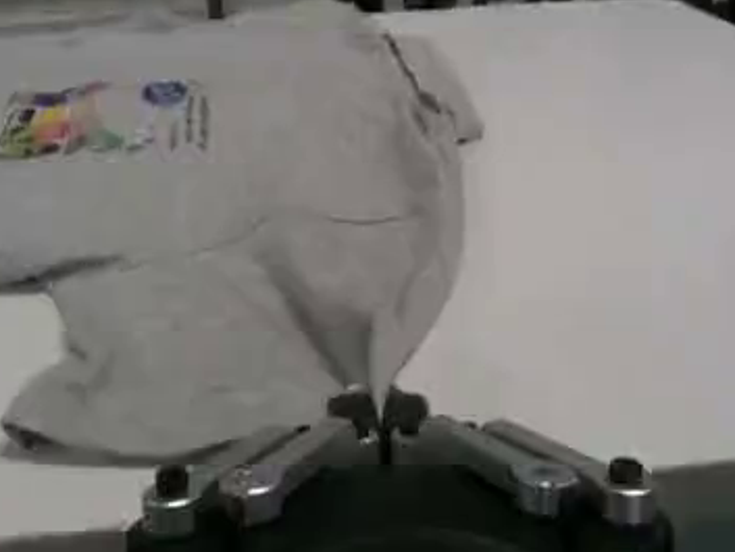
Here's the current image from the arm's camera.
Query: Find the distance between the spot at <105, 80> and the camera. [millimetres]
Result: I'd say 532 millimetres.
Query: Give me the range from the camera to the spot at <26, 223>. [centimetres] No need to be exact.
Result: Somewhere near 34 centimetres.
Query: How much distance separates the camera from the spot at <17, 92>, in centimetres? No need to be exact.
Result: I'd say 52 centimetres.
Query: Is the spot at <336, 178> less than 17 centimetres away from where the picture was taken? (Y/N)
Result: N
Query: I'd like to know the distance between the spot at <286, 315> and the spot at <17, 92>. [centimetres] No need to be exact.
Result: My estimate is 37 centimetres.
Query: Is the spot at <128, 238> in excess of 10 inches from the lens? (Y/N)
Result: Y
